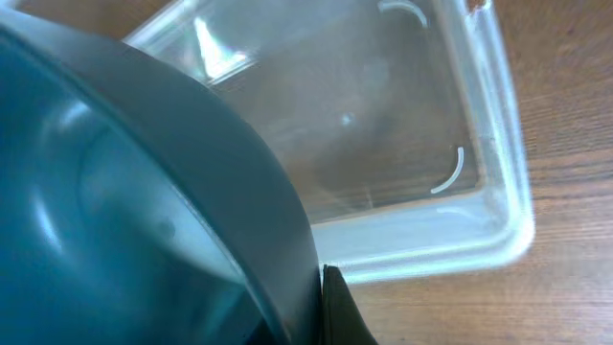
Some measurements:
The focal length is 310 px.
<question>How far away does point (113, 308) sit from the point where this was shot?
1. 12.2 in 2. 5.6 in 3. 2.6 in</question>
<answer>2.</answer>
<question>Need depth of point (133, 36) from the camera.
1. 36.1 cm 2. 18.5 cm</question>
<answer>1.</answer>
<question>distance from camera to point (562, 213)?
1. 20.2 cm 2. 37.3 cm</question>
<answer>1.</answer>
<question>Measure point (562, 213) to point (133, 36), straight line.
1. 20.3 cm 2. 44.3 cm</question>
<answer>2.</answer>
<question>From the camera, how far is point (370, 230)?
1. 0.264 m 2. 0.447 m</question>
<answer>1.</answer>
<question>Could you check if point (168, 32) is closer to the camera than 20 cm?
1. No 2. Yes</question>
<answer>1.</answer>
